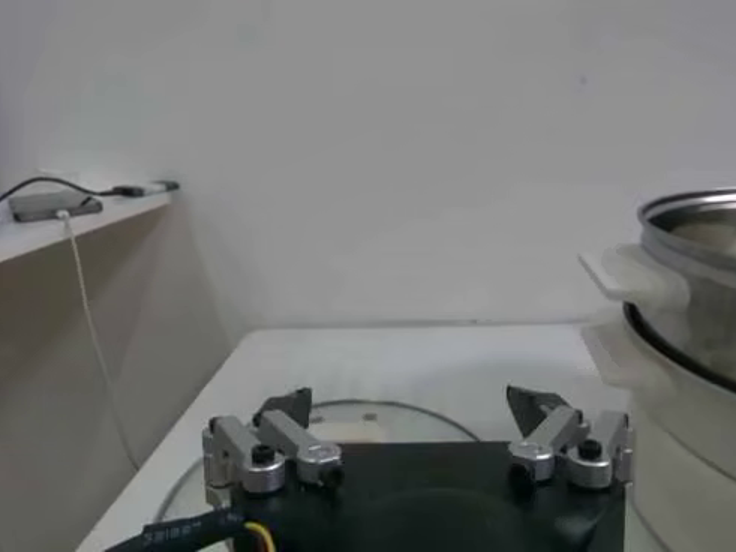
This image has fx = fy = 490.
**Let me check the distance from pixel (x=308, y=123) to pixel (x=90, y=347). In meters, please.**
Close to 0.501 m.

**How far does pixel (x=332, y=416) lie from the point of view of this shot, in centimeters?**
I'd say 51.3 cm.

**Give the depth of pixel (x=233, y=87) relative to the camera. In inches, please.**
About 26.0 in.

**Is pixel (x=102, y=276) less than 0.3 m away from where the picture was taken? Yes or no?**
No.

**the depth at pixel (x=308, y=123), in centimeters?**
About 66.1 cm from the camera.

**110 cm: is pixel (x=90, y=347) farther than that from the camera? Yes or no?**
No.

